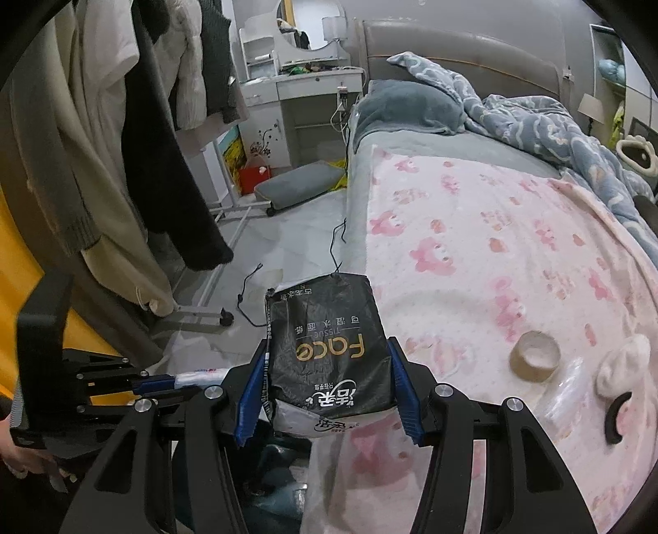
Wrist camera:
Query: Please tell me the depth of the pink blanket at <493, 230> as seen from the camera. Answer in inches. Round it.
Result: Approx. 11 in.
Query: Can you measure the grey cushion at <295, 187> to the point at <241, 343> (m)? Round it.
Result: Approx. 0.85 m.
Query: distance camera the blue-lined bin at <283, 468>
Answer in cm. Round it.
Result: Approx. 44 cm.
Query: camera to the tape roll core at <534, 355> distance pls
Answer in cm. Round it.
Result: Approx. 15 cm.
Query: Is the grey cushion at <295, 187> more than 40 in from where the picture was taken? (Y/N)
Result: Y.
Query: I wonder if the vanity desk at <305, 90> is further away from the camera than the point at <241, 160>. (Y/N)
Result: N.
